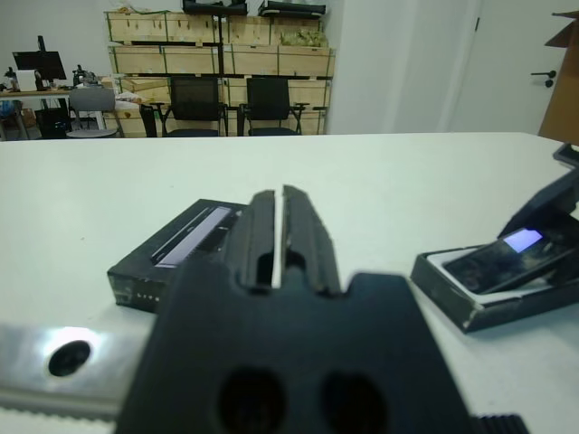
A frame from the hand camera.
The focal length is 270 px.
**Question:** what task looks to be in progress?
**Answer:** Apparently packing or unpacking a boxed device

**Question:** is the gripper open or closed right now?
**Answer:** Nearly closed, small gap

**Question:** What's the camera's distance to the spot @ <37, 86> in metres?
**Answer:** 2.57 m.

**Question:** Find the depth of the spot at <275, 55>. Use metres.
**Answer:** 2.57 m.

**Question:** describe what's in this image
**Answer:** A dark gripper points over a white table with a black box on the left and, on the right, an open box with a dark device and another black gripper-like part at it, with chairs and wooden crates in the background.

